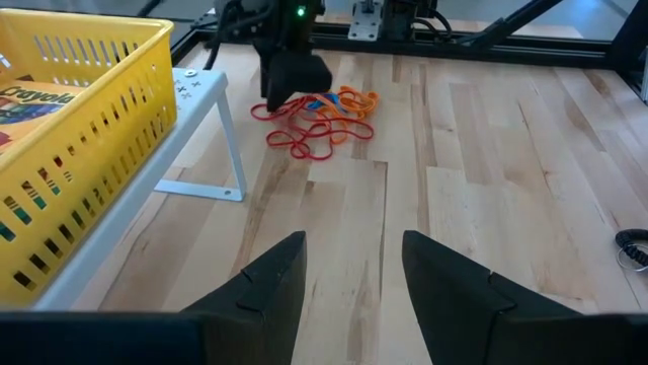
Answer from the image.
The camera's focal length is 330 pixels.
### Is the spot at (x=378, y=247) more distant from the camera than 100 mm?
Yep

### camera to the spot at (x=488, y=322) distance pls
About 61 mm

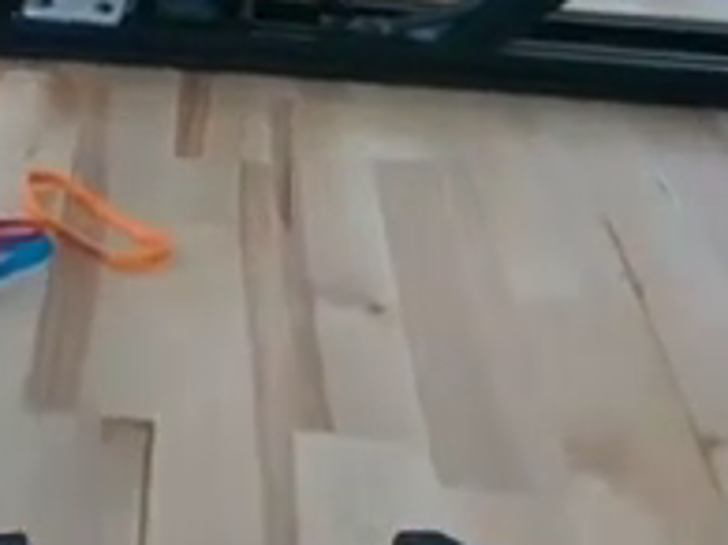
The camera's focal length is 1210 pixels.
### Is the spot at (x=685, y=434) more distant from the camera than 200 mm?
Yep

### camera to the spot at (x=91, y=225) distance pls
About 473 mm

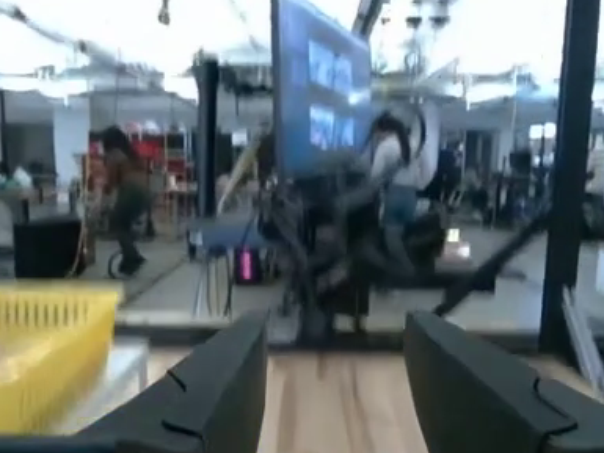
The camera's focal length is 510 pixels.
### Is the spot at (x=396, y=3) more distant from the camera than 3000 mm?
Yep

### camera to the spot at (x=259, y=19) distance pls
About 4407 mm

